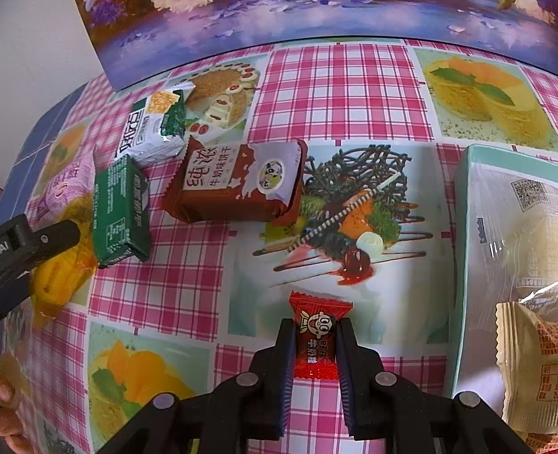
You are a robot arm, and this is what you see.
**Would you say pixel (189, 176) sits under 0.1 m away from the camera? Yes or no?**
no

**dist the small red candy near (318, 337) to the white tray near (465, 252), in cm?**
7.4

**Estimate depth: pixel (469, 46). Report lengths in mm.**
178

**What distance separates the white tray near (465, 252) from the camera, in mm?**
94

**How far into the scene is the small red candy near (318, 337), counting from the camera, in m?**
0.114

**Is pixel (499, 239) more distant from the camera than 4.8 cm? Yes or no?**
yes

